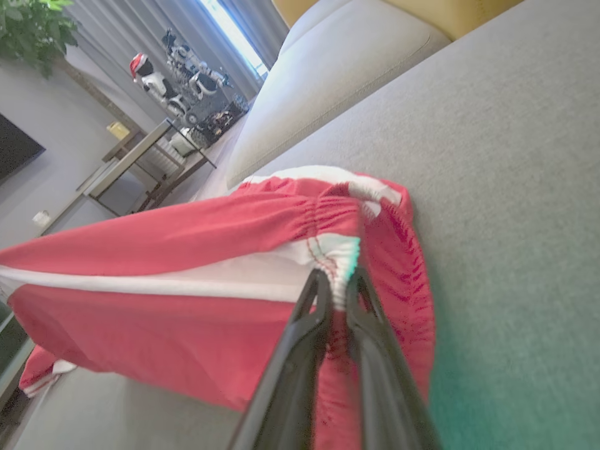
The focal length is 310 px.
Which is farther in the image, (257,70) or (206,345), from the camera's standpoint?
(257,70)

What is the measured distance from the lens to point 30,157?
2548 mm

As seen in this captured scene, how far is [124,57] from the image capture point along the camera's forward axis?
3706mm

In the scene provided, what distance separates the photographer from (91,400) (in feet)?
1.082

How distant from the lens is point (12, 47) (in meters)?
2.783

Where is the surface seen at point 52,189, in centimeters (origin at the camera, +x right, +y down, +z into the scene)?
(-194.7, -27.8, 262.9)

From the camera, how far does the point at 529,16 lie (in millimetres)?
279

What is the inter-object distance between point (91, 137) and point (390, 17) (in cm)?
328.5

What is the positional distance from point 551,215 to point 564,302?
45mm

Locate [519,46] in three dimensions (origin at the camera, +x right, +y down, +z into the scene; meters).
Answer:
(0.184, -0.152, 0.247)

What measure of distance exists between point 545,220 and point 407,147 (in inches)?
5.00

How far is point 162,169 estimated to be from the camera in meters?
3.417

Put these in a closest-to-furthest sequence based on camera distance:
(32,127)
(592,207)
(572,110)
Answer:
(592,207) → (572,110) → (32,127)

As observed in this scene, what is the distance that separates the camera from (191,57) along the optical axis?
3.303 m

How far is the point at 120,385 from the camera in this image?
309 mm

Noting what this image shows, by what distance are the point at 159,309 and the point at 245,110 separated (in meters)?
3.511

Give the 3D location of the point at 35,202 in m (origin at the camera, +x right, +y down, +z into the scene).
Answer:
(-1.966, -0.165, 2.472)

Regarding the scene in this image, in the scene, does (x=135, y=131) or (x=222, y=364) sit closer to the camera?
(x=222, y=364)

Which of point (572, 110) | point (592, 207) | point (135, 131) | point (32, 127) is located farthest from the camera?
point (135, 131)

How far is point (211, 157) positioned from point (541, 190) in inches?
118.65

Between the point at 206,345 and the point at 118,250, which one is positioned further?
the point at 118,250

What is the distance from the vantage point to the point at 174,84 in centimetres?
368.5

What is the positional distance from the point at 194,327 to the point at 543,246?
0.183 meters
